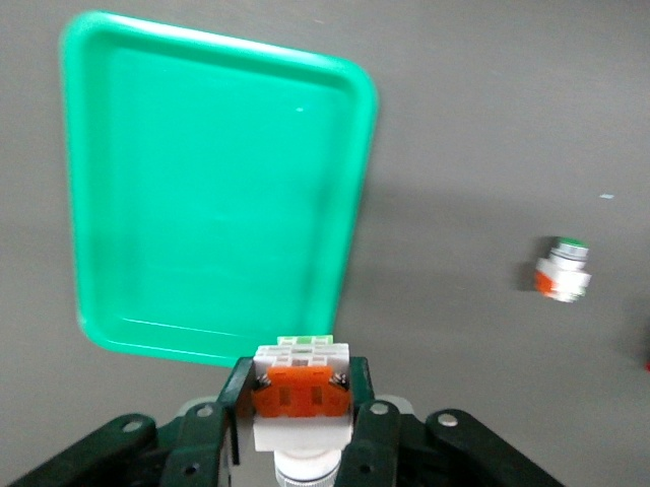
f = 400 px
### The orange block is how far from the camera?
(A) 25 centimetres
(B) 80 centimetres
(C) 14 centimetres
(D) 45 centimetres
(C) 14 centimetres

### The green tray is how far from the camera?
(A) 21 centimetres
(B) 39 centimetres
(B) 39 centimetres

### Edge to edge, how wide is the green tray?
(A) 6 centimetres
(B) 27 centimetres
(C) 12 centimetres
(B) 27 centimetres

